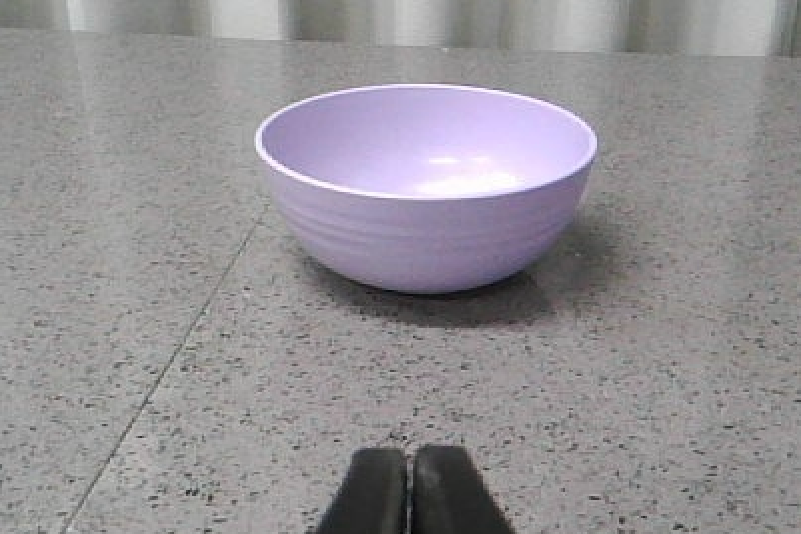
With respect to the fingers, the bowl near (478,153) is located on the right.
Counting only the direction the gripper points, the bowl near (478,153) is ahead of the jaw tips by 0.33 m.
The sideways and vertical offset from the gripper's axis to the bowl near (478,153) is 0.03 m right and 0.04 m down.
